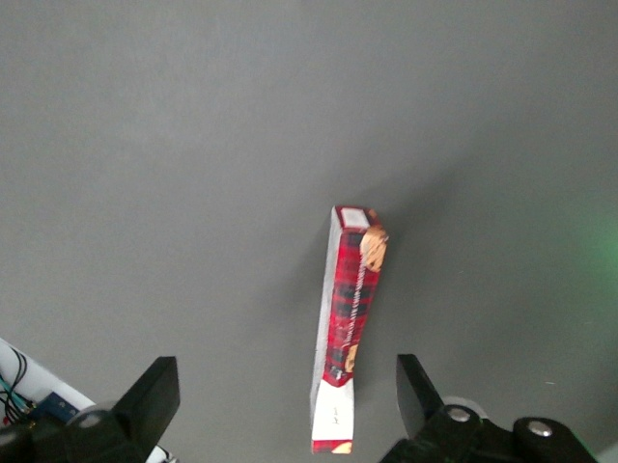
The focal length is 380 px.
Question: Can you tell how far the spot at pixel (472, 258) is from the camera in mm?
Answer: around 416mm

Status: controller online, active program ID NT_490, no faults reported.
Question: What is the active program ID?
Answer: The active program ID is NT_490.

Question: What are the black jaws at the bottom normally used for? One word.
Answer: Gripping

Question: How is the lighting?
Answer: The lighting is dim, with soft shadows and a faint green glow at the right edge.

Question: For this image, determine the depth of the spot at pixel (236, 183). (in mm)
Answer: around 367mm

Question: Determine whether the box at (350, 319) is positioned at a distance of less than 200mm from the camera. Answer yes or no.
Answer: no

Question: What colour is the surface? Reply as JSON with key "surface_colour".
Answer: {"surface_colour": "grey"}

